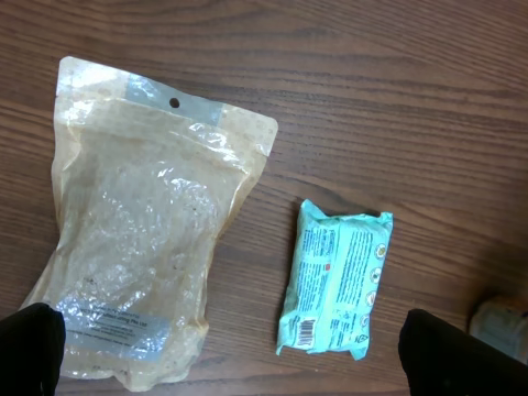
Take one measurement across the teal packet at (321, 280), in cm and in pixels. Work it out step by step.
Actual size ≈ 7.1 cm
Edge pixels: (291, 275), (376, 291)
Apparent size = √((376 - 291)² + (291 - 275)²) = 86 px
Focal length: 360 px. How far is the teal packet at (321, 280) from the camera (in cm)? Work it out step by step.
Distance from the camera = focal length × actual size / apparent size = 360 × 7.1 / 86 = 29.7 cm
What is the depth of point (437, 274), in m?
0.319
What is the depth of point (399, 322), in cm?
31.8
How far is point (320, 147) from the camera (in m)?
0.296
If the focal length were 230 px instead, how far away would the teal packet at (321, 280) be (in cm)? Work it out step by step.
Distance from the camera = focal length × actual size / apparent size = 230 × 7.1 / 86 = 19.0 cm
